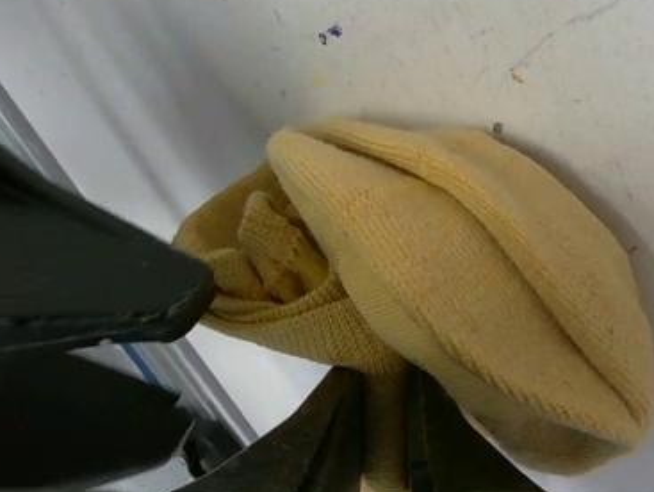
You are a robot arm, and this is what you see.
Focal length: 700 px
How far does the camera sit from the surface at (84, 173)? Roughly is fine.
0.25 m.
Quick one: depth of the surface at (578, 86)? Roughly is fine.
0.09 m.
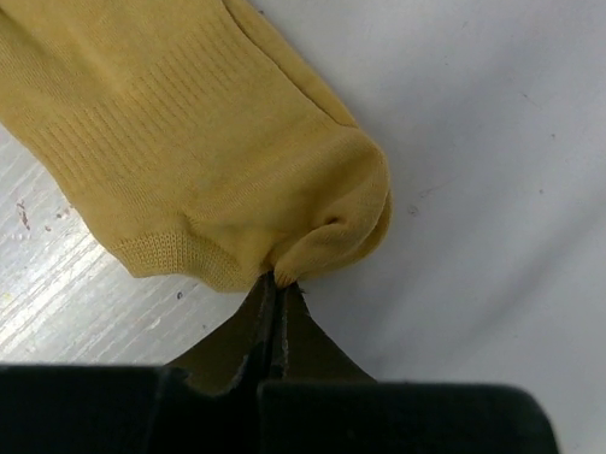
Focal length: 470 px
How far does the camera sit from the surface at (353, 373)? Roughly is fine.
0.08 m.
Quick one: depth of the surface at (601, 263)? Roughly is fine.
0.16 m.
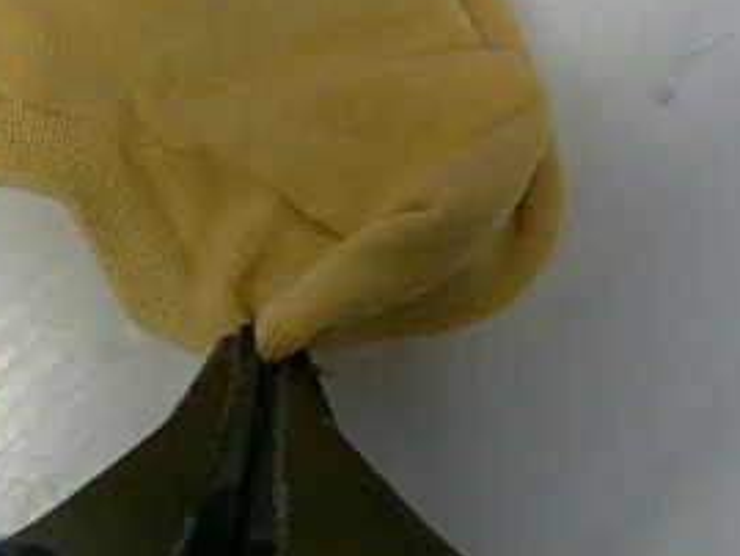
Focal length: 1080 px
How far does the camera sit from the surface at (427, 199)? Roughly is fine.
0.14 m.
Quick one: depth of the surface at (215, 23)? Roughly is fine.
0.15 m.
